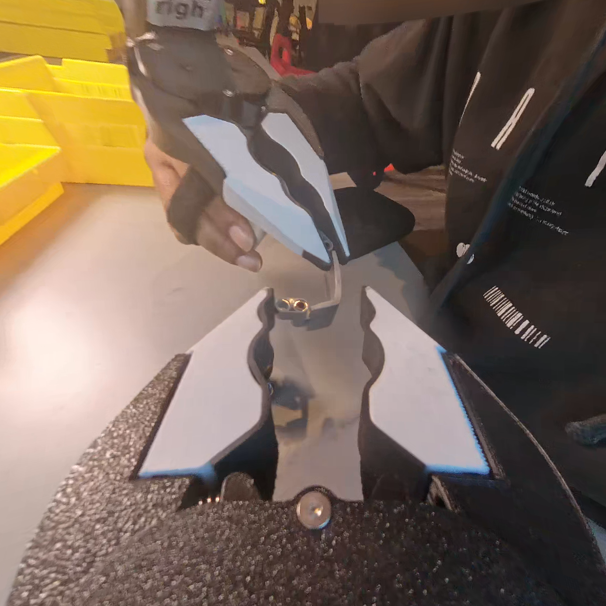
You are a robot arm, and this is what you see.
Question: Give me the depth of the point at (263, 186).
A: 153 mm B: 83 mm
Answer: A

Question: Find the distance between the point at (49, 361) and the point at (140, 156).
A: 294 mm B: 460 mm C: 188 mm
Answer: A

Question: Compute the depth of the point at (477, 350) in camera coordinates.
A: 78 mm B: 128 mm C: 212 mm
Answer: C

Question: Give me the range from the camera to the point at (140, 156).
A: 408 mm B: 239 mm C: 140 mm
Answer: A

Question: Tell me the distance from the viewpoint to the point at (49, 361).
A: 433 mm B: 222 mm
Answer: B

